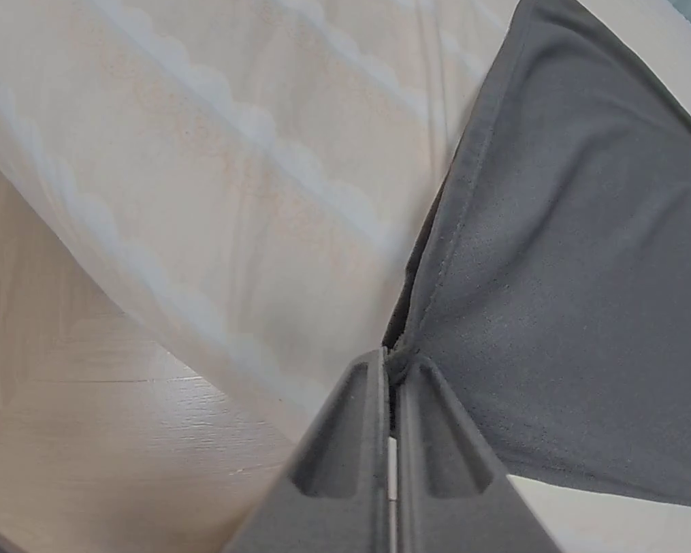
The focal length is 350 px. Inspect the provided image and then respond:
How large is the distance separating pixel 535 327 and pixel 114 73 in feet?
0.743

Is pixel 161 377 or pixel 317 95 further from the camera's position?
pixel 161 377

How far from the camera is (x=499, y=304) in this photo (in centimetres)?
14.8

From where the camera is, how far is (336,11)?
171 millimetres

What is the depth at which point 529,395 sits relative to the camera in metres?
0.144

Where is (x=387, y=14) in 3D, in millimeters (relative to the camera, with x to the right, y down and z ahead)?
(24, -165, 183)

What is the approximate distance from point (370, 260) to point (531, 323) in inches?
3.10

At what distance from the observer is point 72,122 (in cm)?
12.8

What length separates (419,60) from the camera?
181 mm

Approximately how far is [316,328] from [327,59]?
0.134 metres

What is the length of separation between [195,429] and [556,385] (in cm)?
50.6

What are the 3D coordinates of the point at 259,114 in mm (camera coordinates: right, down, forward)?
(-41, -70, 146)

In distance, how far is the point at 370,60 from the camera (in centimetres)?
17.1

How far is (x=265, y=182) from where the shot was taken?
0.144 m

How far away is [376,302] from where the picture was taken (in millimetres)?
151

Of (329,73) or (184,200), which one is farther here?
(329,73)

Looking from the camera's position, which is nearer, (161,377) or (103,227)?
(103,227)

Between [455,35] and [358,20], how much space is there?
0.248 ft

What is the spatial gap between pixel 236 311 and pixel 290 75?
112 mm

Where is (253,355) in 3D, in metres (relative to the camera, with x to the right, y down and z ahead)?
(-0.036, 0.032, 0.143)

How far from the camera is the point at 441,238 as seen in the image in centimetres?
14.5
